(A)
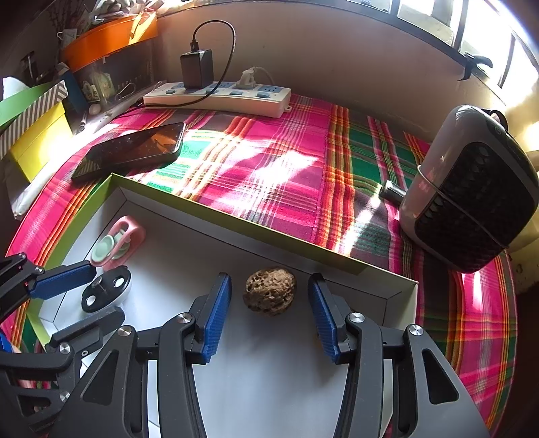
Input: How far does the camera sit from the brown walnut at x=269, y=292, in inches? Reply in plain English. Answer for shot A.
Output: Looking through the camera, the brown walnut at x=269, y=292 is about 3.9 in away.
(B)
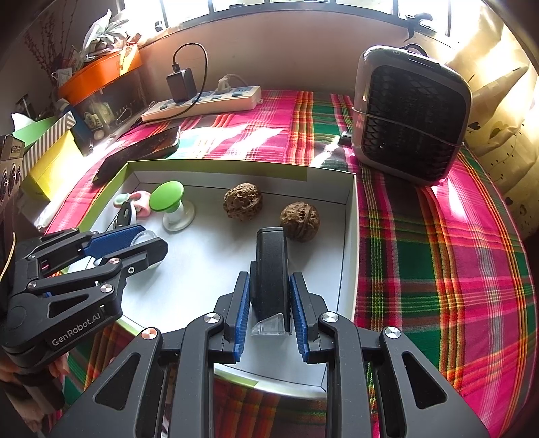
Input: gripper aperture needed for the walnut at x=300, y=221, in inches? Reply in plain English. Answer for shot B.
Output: The walnut at x=300, y=221 measures 1.1 in across.
